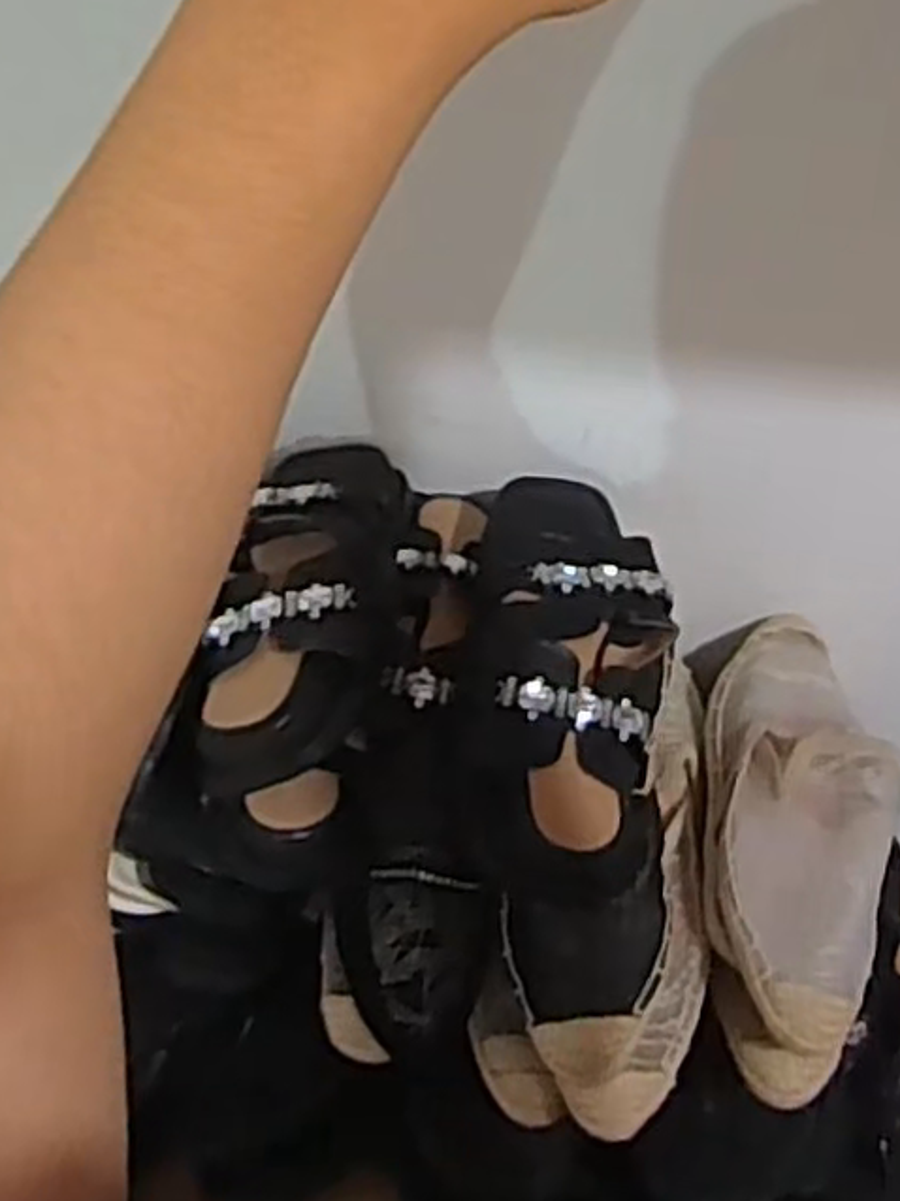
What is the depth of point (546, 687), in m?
0.638
